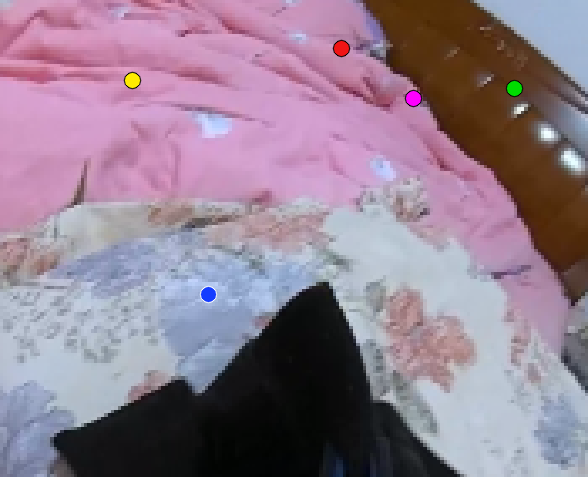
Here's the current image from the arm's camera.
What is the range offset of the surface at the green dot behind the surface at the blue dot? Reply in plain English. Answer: My estimate is 1.36 meters.
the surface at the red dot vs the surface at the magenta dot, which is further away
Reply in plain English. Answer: The surface at the magenta dot, I'd say.
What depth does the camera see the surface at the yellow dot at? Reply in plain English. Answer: It's about 0.52 meters away.
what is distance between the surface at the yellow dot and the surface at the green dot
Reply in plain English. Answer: It's about 1.54 meters.
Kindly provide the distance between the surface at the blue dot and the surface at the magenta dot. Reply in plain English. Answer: That's roughly 1.37 meters.
